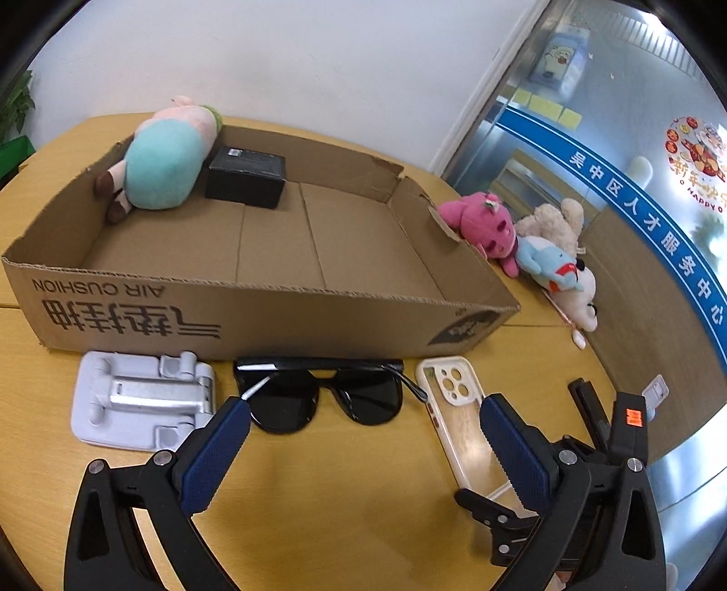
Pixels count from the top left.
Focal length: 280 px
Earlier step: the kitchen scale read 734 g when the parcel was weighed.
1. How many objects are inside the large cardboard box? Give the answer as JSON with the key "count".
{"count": 2}
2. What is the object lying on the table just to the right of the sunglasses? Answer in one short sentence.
It is a clear phone case with a pale frame.
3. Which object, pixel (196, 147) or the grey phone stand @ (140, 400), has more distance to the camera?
Pixel (196, 147) sits farther back.
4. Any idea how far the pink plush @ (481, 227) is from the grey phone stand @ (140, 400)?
~604 millimeters
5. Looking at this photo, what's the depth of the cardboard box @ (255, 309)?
Its depth is about 148 millimeters.
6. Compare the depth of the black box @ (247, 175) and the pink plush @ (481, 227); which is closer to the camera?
The black box is nearer.
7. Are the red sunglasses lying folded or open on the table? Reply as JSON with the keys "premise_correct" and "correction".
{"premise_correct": false, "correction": "The sunglasses on the table are black, not red."}
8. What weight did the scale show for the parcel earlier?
It showed 734 g.
